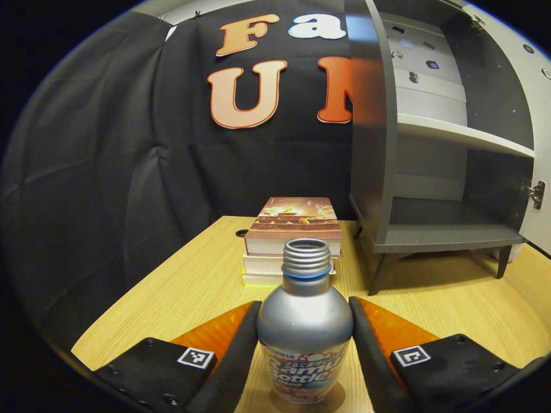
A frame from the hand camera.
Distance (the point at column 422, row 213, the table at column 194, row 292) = 47.2 centimeters
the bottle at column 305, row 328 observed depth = 8.9 centimeters
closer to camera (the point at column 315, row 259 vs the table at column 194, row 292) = The point at column 315, row 259
